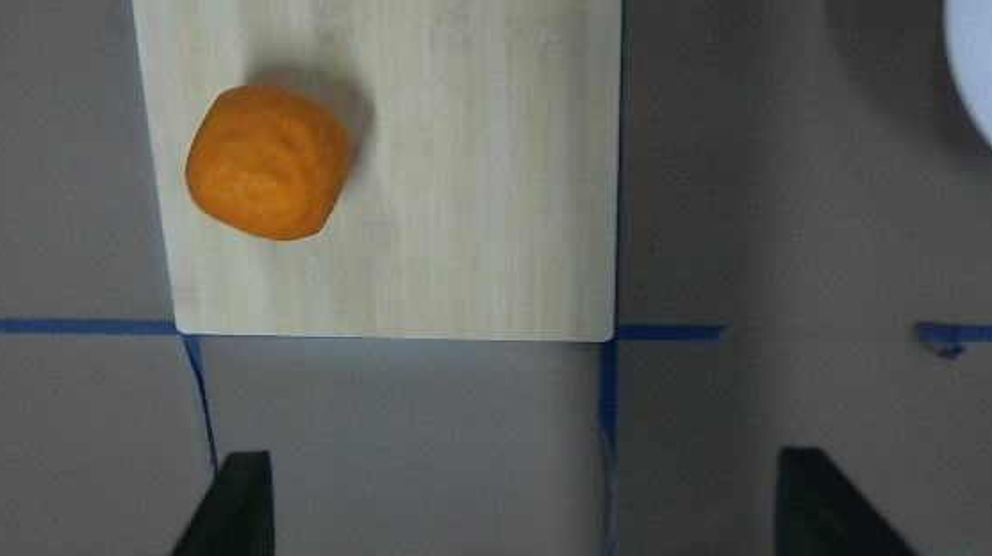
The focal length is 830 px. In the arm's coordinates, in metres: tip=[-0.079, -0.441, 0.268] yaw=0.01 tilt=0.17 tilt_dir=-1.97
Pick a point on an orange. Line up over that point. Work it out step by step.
Orange: pixel (270, 161)
Where the gripper would land: (516, 143)
Gap right in the picture ~ -0.106 m
Gap up in the picture ~ 0.009 m (measured parallel to the ground, though from here the point appears below the landing spot)
Picture right, in the arm's axes = (cos(yaw), sin(yaw)) = (cos(0.01), sin(0.01)) = (1.000, 0.010)
Picture up, in the arm's axes = (-sin(yaw), cos(yaw)) = (-0.010, 1.000)
Move = gap right * picture right + gap up * picture up = -0.106 * (1.000, 0.010) + 0.009 * (-0.010, 1.000) = (-0.106, 0.008) m
New position = tip + move = (-0.079, -0.441) + (-0.106, 0.008) = (-0.185, -0.433) m
Distance to move = sqrt((-0.106)**2 + 0.008**2) = 0.106 m
Lined up to begin with (within 0.02 m)? 0.106 >= 0.02, so no
